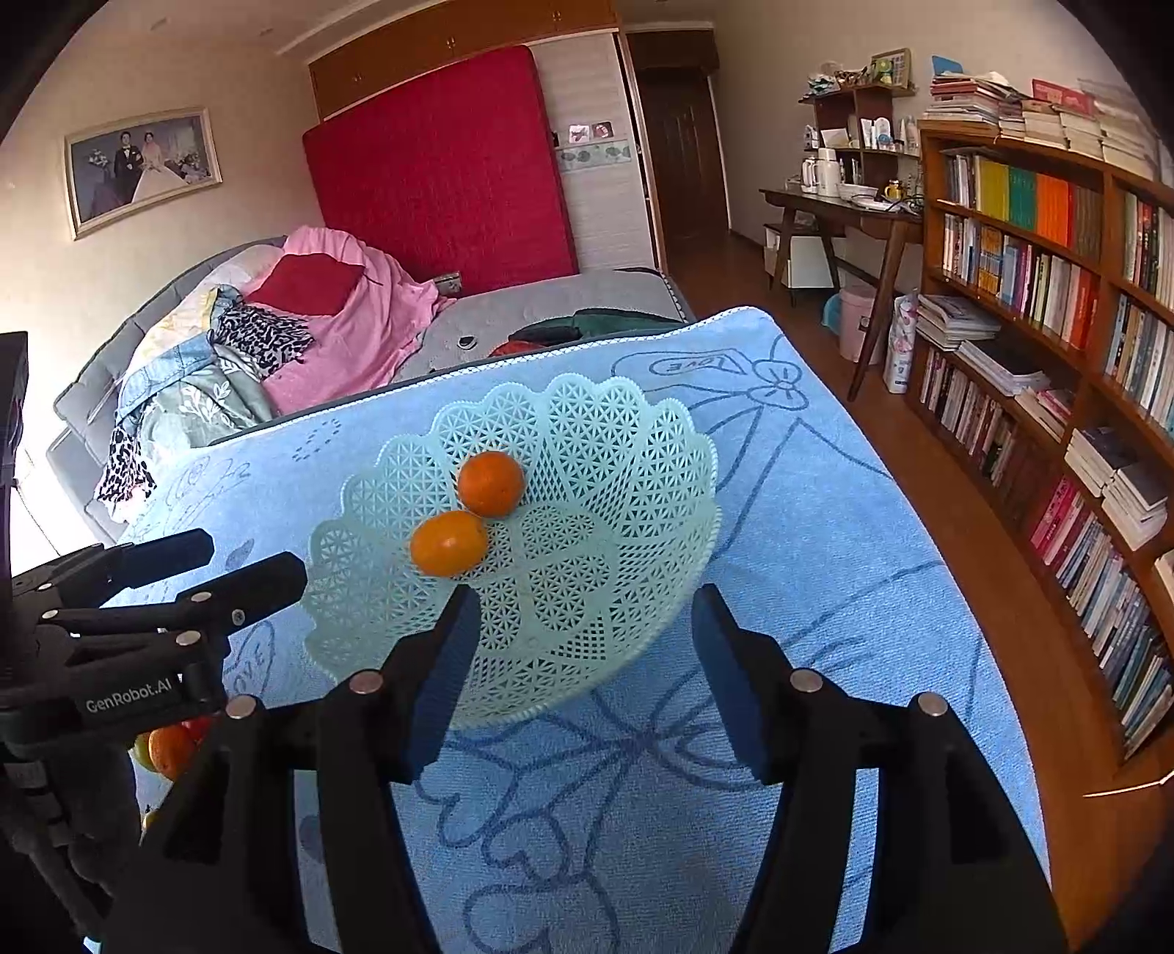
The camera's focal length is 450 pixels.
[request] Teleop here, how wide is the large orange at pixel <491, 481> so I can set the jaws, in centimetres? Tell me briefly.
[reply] Roughly 4.0 centimetres.
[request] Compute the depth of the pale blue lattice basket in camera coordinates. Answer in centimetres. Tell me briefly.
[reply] Roughly 23.8 centimetres.
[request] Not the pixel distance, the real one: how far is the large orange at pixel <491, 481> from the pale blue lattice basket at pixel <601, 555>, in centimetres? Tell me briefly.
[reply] Roughly 7.8 centimetres in a straight line.
